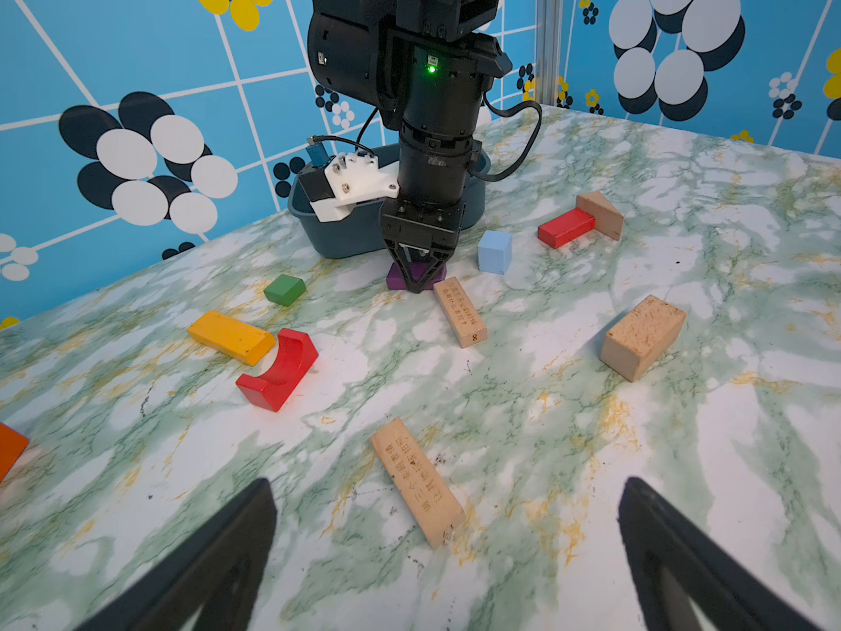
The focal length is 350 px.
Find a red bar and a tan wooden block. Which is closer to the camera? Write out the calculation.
Red bar: at (574, 224), depth ≈ 39.7 cm
Tan wooden block: at (438, 511), depth ≈ 20.5 cm
Depths: 20.5 < 39.7
Closer: tan wooden block
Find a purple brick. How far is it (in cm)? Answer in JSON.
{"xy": [396, 283], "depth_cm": 37.5}
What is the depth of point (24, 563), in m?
0.228
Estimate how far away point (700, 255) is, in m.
0.356
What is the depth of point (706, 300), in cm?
31.3
